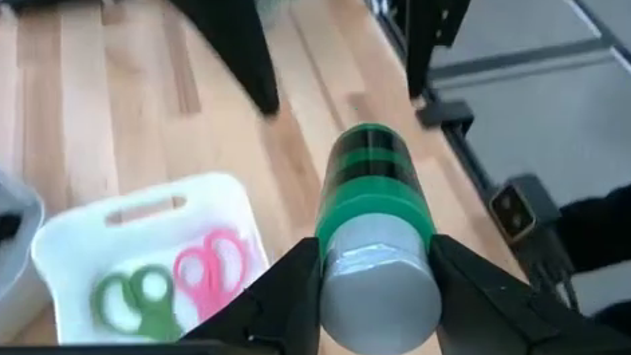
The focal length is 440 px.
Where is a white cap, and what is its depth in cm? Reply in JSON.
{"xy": [379, 287], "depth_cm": 9.0}
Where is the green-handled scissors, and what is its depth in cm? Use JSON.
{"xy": [158, 327], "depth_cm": 32.3}
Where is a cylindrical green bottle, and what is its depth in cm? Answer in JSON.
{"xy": [377, 227], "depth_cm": 10.1}
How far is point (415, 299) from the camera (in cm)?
9.0
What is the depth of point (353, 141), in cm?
15.5
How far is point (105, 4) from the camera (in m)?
0.52
